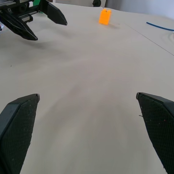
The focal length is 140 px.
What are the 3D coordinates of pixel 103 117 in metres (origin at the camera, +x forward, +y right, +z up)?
(0.163, 0.018, -0.035)

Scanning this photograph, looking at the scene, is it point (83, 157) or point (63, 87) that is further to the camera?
point (63, 87)

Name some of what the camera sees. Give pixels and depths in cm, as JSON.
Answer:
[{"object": "orange-yellow cube", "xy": [105, 17], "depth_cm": 47.3}]

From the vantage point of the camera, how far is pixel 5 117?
64 mm

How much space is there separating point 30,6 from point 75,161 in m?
0.307

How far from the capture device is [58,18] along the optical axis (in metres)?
0.290

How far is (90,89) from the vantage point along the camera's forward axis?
202 mm

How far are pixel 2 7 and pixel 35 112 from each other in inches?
9.11

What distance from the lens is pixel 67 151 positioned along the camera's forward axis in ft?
0.420

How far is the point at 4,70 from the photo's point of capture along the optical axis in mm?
207

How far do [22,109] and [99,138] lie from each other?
3.61 inches

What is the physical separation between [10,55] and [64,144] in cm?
18.6

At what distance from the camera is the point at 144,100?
9.4 centimetres

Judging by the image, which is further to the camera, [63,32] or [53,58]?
[63,32]

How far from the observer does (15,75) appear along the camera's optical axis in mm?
202

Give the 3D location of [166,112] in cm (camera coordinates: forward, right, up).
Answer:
(7.1, 3.9, -1.3)

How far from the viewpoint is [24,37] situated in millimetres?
253

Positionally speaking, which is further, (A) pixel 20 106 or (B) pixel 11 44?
(B) pixel 11 44
